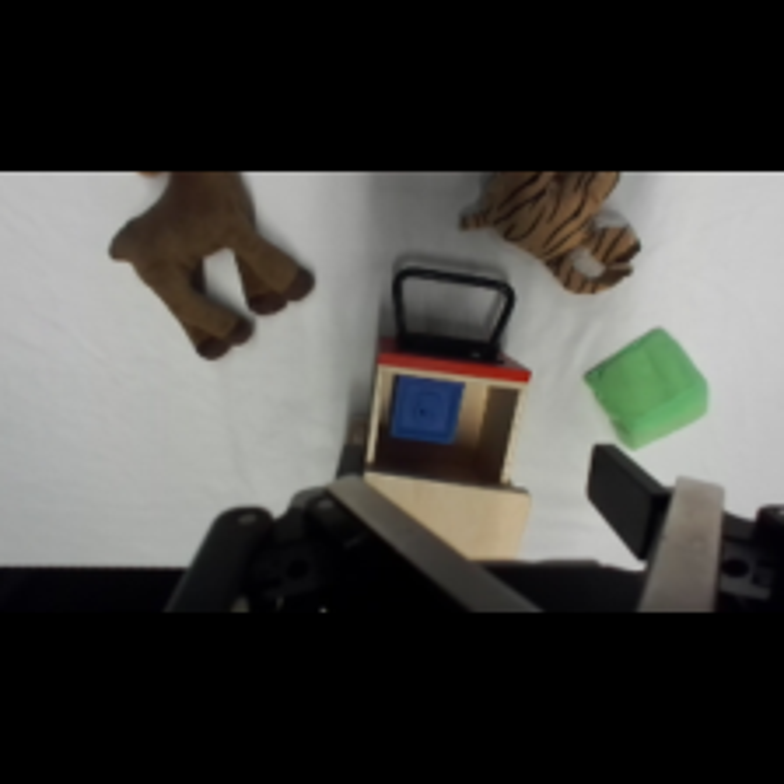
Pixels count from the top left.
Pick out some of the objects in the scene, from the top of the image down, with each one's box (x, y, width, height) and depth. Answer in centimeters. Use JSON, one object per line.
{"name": "brown plush toy", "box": [108, 172, 207, 188], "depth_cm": 31.7}
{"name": "brown plush toy", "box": [462, 172, 178, 122], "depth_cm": 30.7}
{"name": "green cube", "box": [584, 329, 126, 119], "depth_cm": 38.4}
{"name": "wooden drawer box", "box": [364, 340, 168, 220], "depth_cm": 33.7}
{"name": "blue block", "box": [392, 378, 74, 66], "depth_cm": 36.3}

